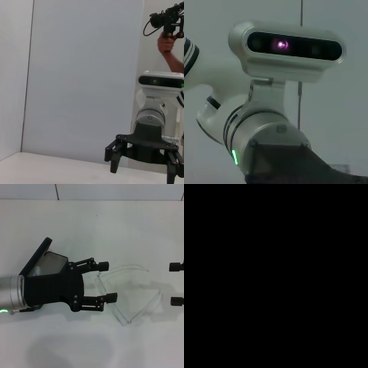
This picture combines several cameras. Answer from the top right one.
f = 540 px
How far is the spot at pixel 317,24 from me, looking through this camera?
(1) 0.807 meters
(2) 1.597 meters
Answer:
(1) 0.807 meters
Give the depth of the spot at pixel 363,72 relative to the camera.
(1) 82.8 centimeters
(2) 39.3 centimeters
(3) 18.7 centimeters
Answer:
(1) 82.8 centimeters
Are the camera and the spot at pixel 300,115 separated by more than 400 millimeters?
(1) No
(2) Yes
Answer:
(2) Yes
